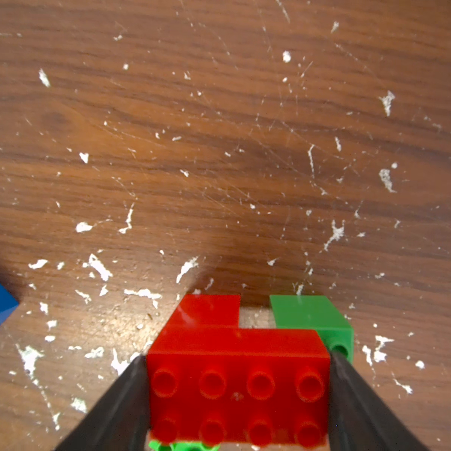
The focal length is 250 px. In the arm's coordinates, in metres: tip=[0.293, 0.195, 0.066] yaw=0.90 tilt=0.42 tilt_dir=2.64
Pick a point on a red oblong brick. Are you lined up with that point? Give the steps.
Red oblong brick: at (238, 384)
Spot straight below the gripper: (231, 371)
Offset right in the picture ~ 0.003 m
Offset up in the picture ~ 0.002 m
Picture right, in the arm's axes = (cos(yaw), sin(yaw)) = (cos(0.90), sin(0.90)) = (0.622, 0.783)
Picture up, in the arm's axes = (-sin(yaw), cos(yaw)) = (-0.783, 0.622)
Move = offset right * picture right + offset up * picture up = 0.003 * (0.622, 0.783) + 0.002 * (-0.783, 0.622) = (0.000, 0.004) m
Target = tip + move = (0.293, 0.195) + (0.000, 0.004) = (0.293, 0.199) m
Distance to move = sqrt(0.000**2 + 0.004**2) = 0.004 m
Lined up (within 0.02 m)? 0.004 < 0.02, so yes
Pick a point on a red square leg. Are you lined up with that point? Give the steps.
Red square leg: at (205, 310)
Spot straight below the gripper: (231, 371)
Offset right in the picture ~ -0.014 m
Offset up in the picture ~ 0.013 m
Picture right, in the arm's axes = (cos(yaw), sin(yaw)) = (cos(0.90), sin(0.90)) = (0.622, 0.783)
Picture up, in the arm's axes = (-sin(yaw), cos(yaw)) = (-0.783, 0.622)
Move = offset right * picture right + offset up * picture up = -0.014 * (0.622, 0.783) + 0.013 * (-0.783, 0.622) = (-0.019, -0.003) m
Target = tip + move = (0.293, 0.195) + (-0.019, -0.003) = (0.274, 0.192) m
Distance to move = sqrt((-0.019)**2 + (-0.003)**2) = 0.019 m
Lined up (within 0.02 m)? 0.019 < 0.02, so yes
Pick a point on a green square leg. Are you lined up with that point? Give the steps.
Green square leg: at (311, 316)
Spot straight below the gripper: (231, 371)
Offset right in the picture ~ 0.035 m
Offset up in the picture ~ 0.012 m
Picture right, in the arm's axes = (cos(yaw), sin(yaw)) = (cos(0.90), sin(0.90)) = (0.622, 0.783)
Picture up, in the arm's axes = (-sin(yaw), cos(yaw)) = (-0.783, 0.622)
Move = offset right * picture right + offset up * picture up = 0.035 * (0.622, 0.783) + 0.012 * (-0.783, 0.622) = (0.012, 0.035) m
Target = tip + move = (0.293, 0.195) + (0.012, 0.035) = (0.305, 0.230) m
Distance to move = sqrt(0.012**2 + 0.035**2) = 0.037 m
Lined up (within 0.02 m)? 0.037 >= 0.02, so no
